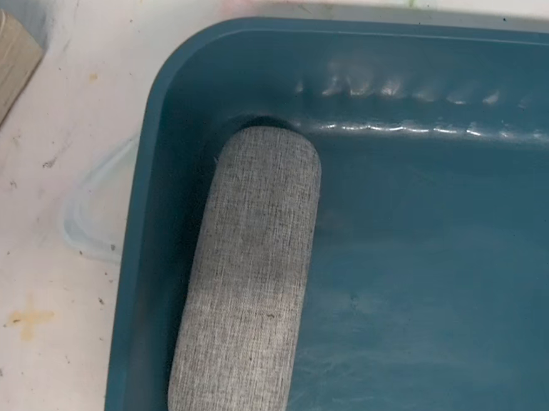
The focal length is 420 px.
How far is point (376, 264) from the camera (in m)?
0.251
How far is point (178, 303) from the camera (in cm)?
22.2
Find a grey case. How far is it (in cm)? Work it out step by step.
Position in the image: (235, 345)
Edges: (190, 281), (302, 301)
Size in the image = sqrt((302 - 190)^2 + (301 - 281)^2) = 114 px
Physical size ≈ 5.7 cm
Depth = focal length * physical size / size in the image = 420 * 5.7 / 114 = 21.0 cm
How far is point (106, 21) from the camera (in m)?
0.286
